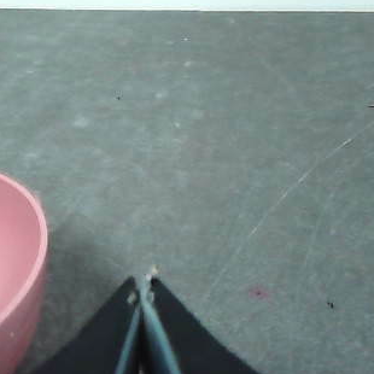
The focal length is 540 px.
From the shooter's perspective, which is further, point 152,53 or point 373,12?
point 373,12

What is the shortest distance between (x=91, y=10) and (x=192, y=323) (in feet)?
2.349

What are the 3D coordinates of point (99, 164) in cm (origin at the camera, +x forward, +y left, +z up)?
(40.8, 6.6, 1.7)

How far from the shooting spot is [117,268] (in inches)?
12.32

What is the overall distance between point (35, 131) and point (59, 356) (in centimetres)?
38.5

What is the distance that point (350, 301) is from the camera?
295mm

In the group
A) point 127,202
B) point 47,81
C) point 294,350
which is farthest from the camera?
point 47,81

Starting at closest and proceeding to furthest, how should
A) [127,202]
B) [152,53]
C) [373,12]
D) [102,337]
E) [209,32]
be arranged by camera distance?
[102,337], [127,202], [152,53], [209,32], [373,12]

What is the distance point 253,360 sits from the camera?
262 mm

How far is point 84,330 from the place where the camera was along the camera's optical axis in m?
0.099

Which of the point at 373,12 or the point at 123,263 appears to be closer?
the point at 123,263

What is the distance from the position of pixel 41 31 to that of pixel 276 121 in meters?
0.362

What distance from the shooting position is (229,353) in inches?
3.70

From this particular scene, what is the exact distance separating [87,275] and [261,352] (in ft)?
0.346

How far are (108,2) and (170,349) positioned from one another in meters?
0.727

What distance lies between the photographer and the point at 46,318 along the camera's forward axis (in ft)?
0.924

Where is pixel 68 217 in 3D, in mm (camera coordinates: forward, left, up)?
(352, 78, -20)

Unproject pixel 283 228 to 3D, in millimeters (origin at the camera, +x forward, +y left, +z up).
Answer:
(346, -60, -26)

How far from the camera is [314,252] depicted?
0.327 meters

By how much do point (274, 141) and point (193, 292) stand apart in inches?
7.16

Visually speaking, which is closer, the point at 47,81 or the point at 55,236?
the point at 55,236

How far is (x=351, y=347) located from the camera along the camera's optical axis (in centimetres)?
27.0

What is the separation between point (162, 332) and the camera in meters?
0.100
